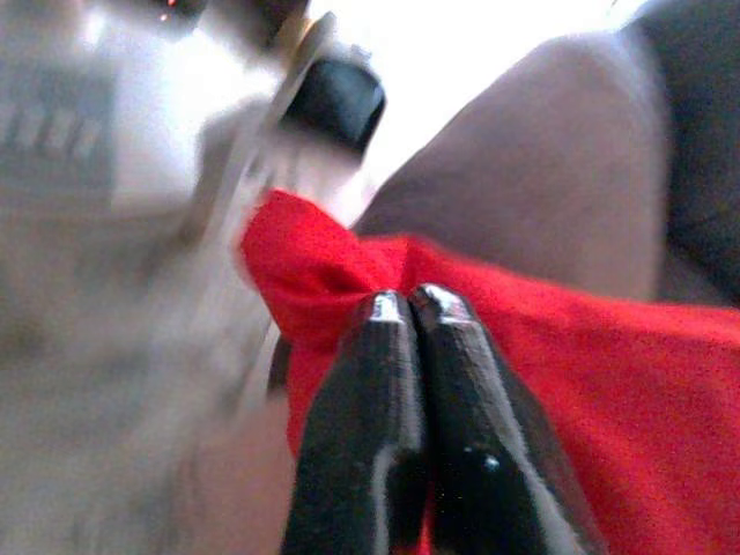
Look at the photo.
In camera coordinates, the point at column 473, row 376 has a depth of 64 mm.
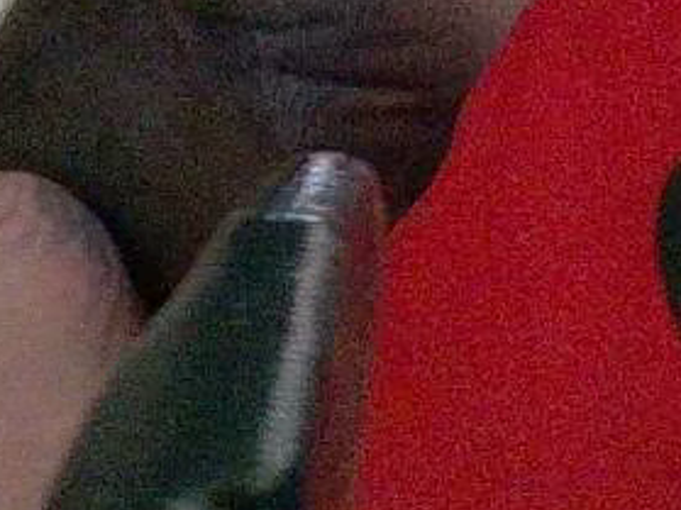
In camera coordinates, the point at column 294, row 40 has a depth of 267 mm.
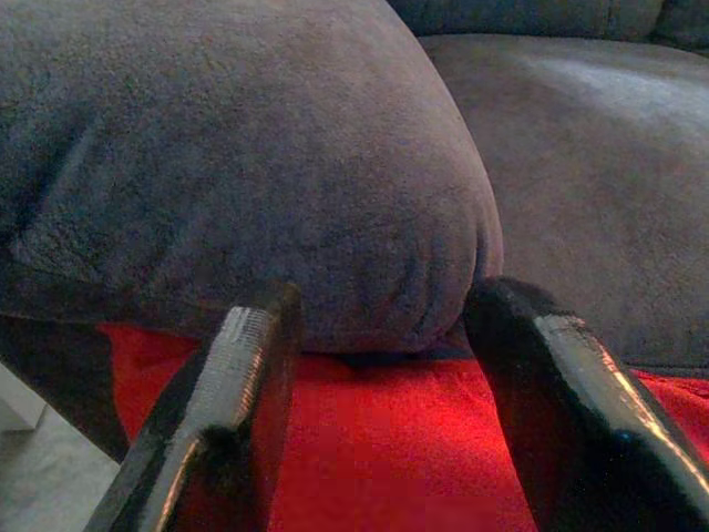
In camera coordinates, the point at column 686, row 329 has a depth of 276 mm.
